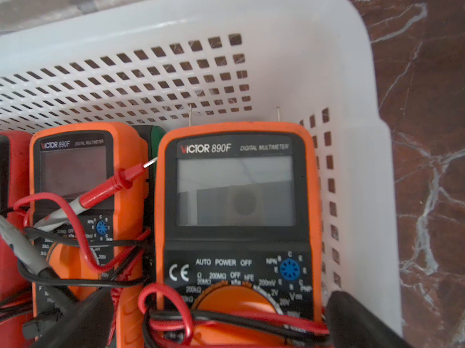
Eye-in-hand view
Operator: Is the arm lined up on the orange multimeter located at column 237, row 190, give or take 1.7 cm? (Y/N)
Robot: N
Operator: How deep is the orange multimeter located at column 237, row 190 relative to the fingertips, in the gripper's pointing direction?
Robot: 0.03 m more.
